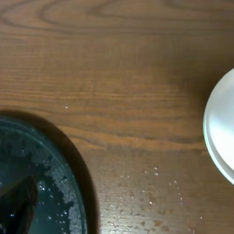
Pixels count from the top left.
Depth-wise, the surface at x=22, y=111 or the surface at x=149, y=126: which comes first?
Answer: That would be the surface at x=149, y=126.
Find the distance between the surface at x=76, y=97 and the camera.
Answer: Looks like 353mm.
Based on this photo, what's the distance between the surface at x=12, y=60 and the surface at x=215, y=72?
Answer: 352mm
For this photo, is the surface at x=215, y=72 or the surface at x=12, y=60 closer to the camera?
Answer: I'd say the surface at x=215, y=72.
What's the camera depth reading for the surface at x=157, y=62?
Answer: Close to 333mm.
